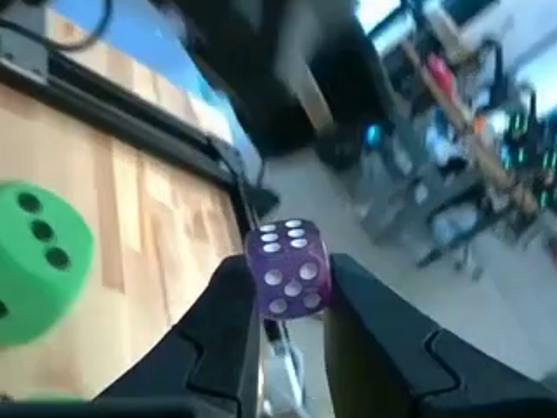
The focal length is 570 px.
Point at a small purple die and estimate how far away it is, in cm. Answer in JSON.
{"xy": [290, 269], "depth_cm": 9.8}
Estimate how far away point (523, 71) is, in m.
4.070
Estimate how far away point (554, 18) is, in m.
3.949
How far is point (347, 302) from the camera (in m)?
0.085
